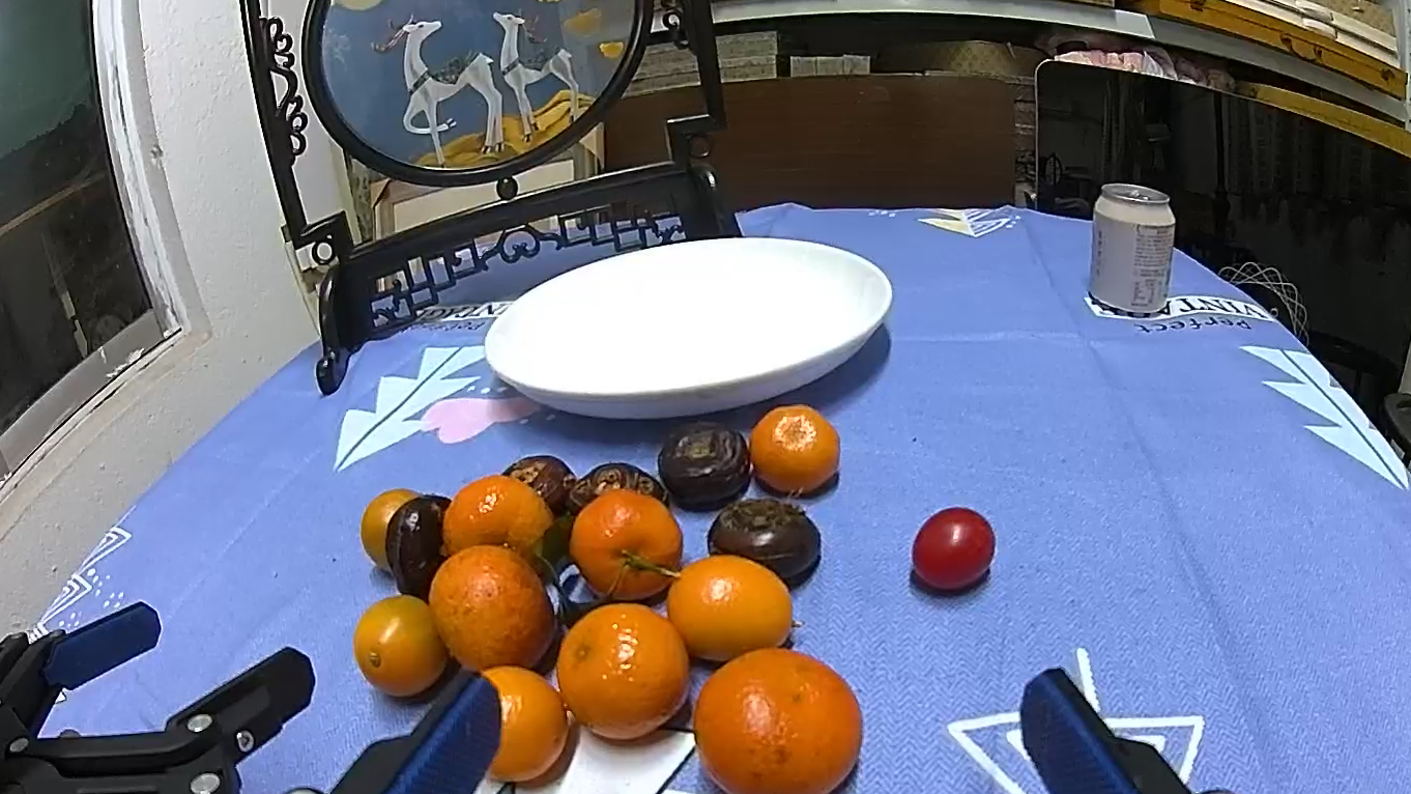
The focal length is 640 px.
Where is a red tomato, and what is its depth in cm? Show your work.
Pixel: (956, 541)
Endpoints: (940, 589), (966, 509)
Size in the image = sqrt((966 - 940)^2 + (589 - 509)^2) = 84 px
True size: about 2.9 cm
Distance from the camera = focal length * true size / size in the image = 640 * 2.9 / 84 = 22.1 cm
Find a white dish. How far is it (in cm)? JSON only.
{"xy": [697, 327], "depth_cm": 41.5}
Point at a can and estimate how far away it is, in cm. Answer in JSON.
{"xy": [1134, 223], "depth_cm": 35.9}
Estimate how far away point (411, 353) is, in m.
0.460
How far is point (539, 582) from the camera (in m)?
0.200
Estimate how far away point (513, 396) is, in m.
0.375
